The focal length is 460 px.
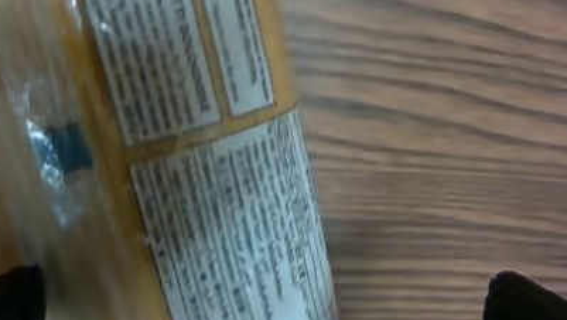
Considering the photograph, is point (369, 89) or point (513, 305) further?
point (369, 89)

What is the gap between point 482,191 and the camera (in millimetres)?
147

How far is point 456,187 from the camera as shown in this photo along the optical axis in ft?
0.473

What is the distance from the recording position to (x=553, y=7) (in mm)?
142

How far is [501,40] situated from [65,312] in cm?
14.0

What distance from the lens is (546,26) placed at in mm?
142

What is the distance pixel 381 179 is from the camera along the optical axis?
137mm

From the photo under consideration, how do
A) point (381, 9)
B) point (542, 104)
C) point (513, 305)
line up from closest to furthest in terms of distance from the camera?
1. point (513, 305)
2. point (381, 9)
3. point (542, 104)

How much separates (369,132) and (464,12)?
4.6 centimetres

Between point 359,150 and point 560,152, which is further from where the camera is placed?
point 560,152

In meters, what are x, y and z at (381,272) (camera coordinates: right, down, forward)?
(0.029, 0.034, 0.143)

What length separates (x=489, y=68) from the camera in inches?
5.49

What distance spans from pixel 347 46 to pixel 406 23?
0.019 m

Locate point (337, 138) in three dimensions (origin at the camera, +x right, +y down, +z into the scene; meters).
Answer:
(0.015, -0.006, 0.130)

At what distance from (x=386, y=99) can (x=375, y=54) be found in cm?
1.3

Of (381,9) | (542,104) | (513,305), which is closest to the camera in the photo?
(513,305)

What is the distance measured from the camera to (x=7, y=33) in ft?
0.293

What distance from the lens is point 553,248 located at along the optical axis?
16.0cm

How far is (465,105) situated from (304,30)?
0.183 ft

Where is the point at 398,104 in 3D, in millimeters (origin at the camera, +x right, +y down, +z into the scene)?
(33, -16, 133)

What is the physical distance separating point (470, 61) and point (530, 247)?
0.220 ft

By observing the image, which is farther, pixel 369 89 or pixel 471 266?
pixel 471 266

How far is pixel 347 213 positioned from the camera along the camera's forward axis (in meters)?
0.135
